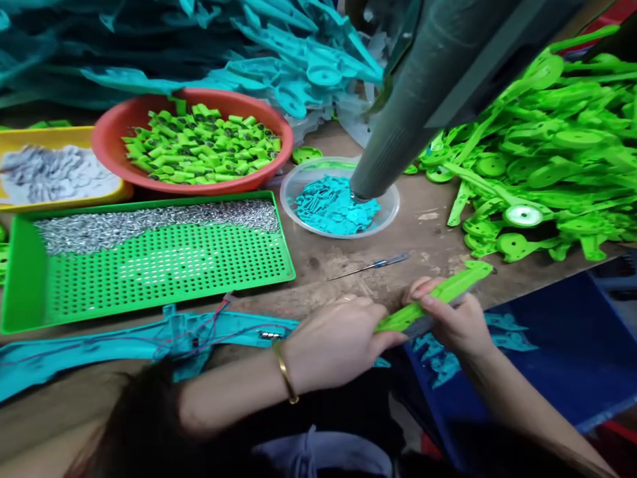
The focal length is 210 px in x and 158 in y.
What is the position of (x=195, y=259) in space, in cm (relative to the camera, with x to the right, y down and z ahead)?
(-14.0, 3.1, 26.6)

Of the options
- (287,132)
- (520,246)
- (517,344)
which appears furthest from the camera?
(517,344)

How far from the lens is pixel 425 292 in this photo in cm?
21.3

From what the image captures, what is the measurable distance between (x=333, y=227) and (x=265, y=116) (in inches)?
8.13

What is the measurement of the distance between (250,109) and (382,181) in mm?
252

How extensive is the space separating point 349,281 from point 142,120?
1.162ft

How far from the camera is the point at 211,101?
286 mm

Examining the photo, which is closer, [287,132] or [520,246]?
[287,132]

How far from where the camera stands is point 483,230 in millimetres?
303

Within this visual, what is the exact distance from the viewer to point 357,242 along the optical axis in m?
0.297

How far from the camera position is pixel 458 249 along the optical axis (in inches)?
12.15

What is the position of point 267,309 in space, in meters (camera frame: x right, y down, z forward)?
(-0.059, 0.110, 0.260)

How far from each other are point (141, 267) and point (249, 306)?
0.133 m

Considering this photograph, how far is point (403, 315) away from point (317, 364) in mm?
110

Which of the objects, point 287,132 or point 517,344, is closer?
point 287,132

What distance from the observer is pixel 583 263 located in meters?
0.321

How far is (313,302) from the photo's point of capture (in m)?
0.266

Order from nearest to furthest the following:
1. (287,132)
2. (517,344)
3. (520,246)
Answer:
(287,132) → (520,246) → (517,344)

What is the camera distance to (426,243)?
30.7cm

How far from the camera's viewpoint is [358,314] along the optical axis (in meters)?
0.189

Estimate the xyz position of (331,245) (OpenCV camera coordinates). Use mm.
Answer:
(19, 12, 293)

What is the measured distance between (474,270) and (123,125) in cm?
42.7
